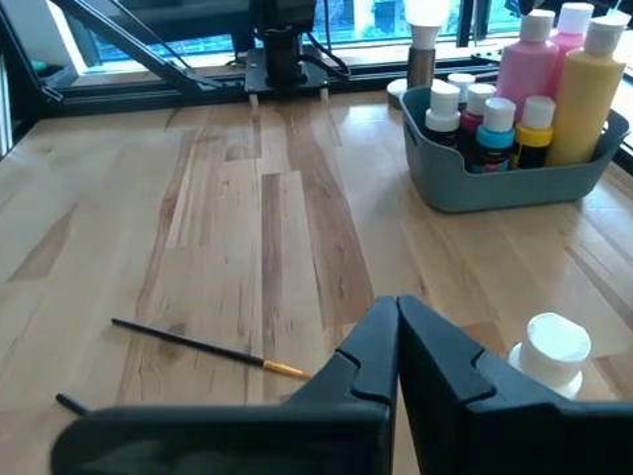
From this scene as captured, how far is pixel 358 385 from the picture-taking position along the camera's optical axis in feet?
0.203

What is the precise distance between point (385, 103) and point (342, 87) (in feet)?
0.263

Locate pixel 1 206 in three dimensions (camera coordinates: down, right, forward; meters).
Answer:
(-0.033, -0.327, 0.481)

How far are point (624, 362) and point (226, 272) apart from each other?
0.310 m

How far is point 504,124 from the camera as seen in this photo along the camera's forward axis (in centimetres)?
36.6

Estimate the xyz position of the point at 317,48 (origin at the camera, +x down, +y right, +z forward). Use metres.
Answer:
(-0.315, 0.003, 0.712)

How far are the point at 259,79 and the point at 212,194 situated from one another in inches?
10.94

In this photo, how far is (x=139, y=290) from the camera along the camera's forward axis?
36.7 centimetres

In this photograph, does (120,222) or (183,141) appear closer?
(120,222)

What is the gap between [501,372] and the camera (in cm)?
6.3

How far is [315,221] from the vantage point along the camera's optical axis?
42.2 centimetres

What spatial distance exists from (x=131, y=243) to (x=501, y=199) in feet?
1.155

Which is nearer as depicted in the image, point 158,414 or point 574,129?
point 158,414

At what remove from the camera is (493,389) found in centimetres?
5.9

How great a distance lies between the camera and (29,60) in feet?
2.038

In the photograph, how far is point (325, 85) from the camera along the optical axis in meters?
0.652

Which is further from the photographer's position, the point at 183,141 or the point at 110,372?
the point at 183,141
